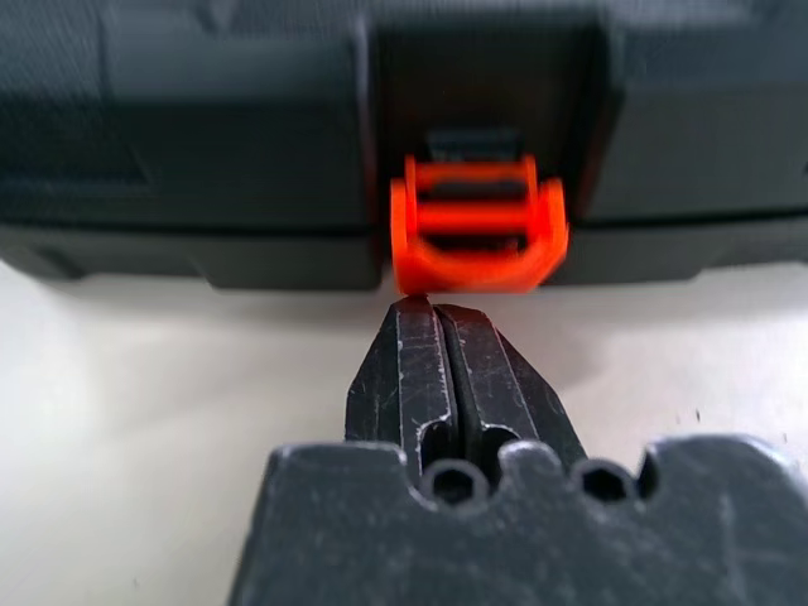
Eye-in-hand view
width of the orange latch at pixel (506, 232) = 2.6 cm
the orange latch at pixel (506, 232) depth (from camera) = 8.0 cm
